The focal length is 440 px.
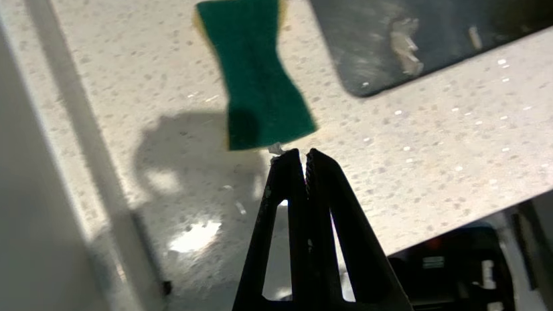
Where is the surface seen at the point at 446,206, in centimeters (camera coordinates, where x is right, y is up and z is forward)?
(10.6, -3.2, 27.1)

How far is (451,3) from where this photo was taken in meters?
0.29

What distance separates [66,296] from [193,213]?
9.5 cm

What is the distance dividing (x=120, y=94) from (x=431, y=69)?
19.8cm

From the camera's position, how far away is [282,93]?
0.27 meters

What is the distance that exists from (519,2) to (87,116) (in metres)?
0.29

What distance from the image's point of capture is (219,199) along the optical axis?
0.27 meters

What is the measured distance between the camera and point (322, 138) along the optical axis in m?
0.27

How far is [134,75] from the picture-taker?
0.884 ft

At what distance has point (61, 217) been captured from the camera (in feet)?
0.69

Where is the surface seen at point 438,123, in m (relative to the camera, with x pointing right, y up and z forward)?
(0.100, 0.020, 0.273)

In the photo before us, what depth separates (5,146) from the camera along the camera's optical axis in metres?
0.19

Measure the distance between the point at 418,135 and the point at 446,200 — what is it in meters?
0.04

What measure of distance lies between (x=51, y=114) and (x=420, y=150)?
8.41 inches

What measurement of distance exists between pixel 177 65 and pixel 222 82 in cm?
2.9

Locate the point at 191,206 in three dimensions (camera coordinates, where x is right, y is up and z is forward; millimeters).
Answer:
(-53, -32, 268)

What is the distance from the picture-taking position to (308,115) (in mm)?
270

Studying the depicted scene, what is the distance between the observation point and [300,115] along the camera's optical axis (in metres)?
0.27
